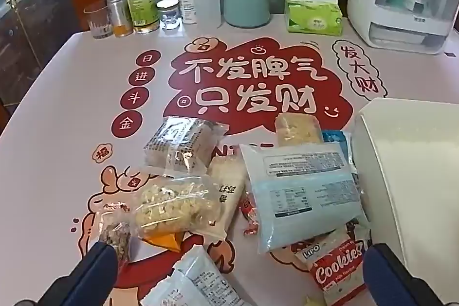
Perspective aside, which is smaller, the crumbly bag at column 167, row 206 or the teal canister? -> The crumbly bag
Does the teal canister have to move farther from or closer to the camera to get to the crumbly bag at column 167, row 206? -> Closer
To put the teal canister at the crumbly bag at column 167, row 206, which way in the frame must it move? Answer with up or down. -> Down
If the crumbly bag at column 167, row 206 stays put, which way does the teal canister go to reach it, right or left? -> Left
